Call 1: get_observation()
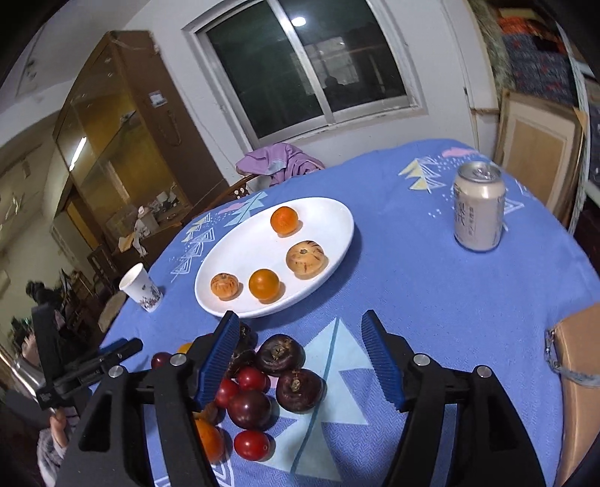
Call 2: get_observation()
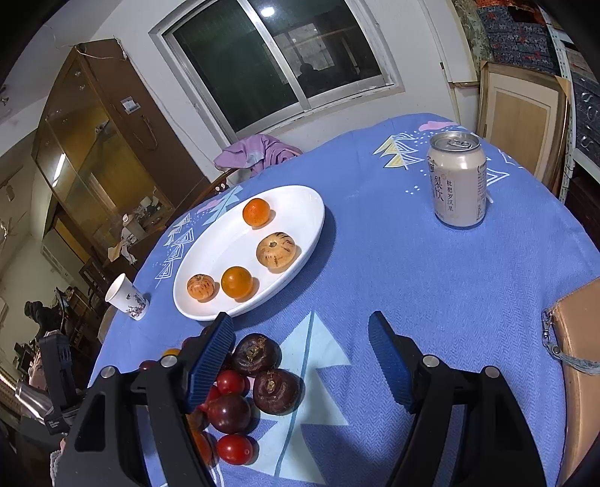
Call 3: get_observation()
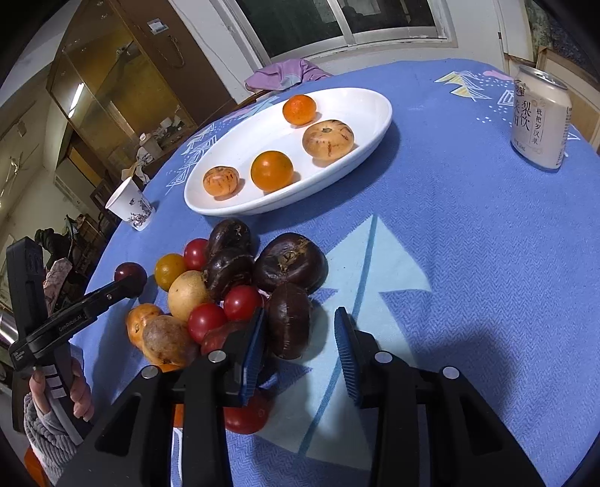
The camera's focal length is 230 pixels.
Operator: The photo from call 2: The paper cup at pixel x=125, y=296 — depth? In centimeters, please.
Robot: 35.0
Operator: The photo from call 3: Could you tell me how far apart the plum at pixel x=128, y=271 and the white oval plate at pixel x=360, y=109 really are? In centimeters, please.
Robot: 32.7
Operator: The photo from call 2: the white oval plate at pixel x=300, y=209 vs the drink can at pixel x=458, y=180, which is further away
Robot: white oval plate
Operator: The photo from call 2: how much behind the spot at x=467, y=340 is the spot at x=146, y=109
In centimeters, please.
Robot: 82.8
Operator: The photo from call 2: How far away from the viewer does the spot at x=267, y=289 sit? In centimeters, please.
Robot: 22.2
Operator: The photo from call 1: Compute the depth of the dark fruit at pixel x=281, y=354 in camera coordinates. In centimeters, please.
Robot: 20.7
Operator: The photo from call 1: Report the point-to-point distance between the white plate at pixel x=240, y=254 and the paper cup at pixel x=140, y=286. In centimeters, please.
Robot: 21.6
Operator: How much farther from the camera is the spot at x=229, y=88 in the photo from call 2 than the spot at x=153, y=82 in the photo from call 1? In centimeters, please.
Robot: 28.4
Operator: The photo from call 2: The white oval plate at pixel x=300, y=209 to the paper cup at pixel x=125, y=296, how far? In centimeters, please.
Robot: 37.5
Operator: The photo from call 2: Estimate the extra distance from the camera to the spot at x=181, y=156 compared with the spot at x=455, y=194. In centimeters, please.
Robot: 108.2
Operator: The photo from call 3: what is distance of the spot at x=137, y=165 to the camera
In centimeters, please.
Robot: 116.6
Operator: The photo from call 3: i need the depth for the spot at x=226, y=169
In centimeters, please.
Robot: 22.7
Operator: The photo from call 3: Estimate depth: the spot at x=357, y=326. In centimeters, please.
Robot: 12.4
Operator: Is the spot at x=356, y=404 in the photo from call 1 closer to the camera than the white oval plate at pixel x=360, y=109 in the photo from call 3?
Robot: Yes.
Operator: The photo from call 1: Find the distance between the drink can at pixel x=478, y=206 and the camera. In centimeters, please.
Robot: 18.1
